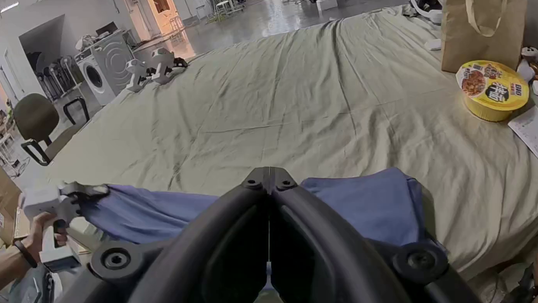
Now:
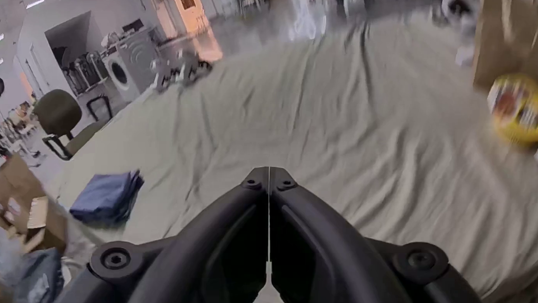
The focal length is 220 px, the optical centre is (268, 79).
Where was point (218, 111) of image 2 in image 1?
[195, 105]
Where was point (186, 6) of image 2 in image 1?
[160, 9]
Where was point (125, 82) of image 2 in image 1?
[100, 85]
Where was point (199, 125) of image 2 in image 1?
[177, 119]
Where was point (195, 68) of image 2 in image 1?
[171, 67]
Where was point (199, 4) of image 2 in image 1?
[173, 7]
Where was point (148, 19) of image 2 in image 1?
[122, 22]
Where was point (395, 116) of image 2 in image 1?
[367, 100]
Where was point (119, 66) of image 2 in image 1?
[94, 70]
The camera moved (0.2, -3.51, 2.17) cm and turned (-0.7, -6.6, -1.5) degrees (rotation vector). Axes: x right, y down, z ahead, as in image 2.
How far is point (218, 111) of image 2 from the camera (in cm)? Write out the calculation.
In image 1: (195, 105)
Lens distortion: small
Without the rotation = (195, 105) rotated by (0.7, 6.6, 1.5) degrees = (222, 100)
Shift in y = 100 - 111 = -11 px
Pixels from centre = 100 - 79 = 21 px
Depth = (focal length * move down - pixels from centre * move ahead) / shift = (220 * (-3.51) - 21 * 2.17) / (-11) = (-772.2 - 45.57) / (-11) = -817.77 / (-11) = 74.3 cm
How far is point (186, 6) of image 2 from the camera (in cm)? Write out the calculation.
In image 1: (160, 9)
Lens distortion: too large to triangulate
Depth ~ 735.1 cm
